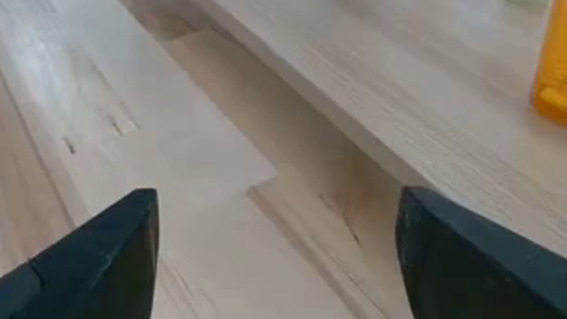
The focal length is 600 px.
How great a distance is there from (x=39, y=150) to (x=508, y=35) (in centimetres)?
24.3

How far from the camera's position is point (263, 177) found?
0.29m

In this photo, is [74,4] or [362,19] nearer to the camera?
[362,19]

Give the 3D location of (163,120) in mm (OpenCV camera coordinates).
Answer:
(-66, -21, 323)

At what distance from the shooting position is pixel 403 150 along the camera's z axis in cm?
23.3

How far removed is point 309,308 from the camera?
0.23 m

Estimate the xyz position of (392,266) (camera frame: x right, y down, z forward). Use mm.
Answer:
(43, 43, 250)

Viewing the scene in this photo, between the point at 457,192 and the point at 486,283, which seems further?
the point at 457,192

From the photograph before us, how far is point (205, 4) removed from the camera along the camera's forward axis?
340 mm

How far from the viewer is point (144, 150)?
0.30m

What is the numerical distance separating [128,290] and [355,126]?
0.18 m

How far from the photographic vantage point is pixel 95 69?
1.190 feet

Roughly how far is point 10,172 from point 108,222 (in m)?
0.23

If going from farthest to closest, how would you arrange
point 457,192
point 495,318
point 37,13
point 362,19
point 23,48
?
1. point 37,13
2. point 23,48
3. point 362,19
4. point 457,192
5. point 495,318

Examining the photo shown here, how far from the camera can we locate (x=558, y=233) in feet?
0.66

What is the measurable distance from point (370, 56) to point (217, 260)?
119mm

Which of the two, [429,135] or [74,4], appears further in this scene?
[74,4]

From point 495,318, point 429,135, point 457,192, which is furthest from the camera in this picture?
point 429,135

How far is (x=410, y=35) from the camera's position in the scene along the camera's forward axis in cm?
29.6

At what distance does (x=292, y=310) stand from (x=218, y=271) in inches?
1.37

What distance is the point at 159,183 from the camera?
28.7 centimetres

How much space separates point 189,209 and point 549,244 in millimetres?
147

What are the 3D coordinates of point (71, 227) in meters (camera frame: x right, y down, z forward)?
(-0.096, 0.031, 0.265)
